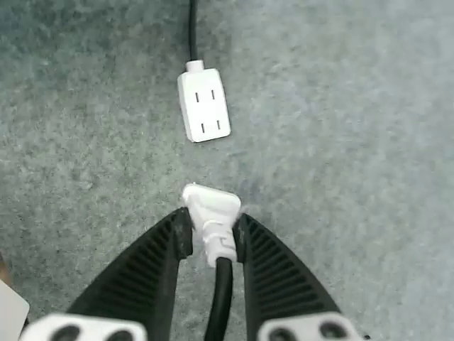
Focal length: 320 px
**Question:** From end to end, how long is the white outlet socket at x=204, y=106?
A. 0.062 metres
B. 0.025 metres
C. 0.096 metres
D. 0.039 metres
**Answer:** A

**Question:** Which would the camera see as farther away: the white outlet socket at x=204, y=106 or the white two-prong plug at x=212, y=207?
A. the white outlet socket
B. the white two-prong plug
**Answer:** A

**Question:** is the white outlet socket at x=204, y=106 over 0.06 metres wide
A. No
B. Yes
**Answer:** A

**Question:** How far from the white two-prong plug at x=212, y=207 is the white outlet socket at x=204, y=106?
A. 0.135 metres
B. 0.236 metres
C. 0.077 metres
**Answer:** A

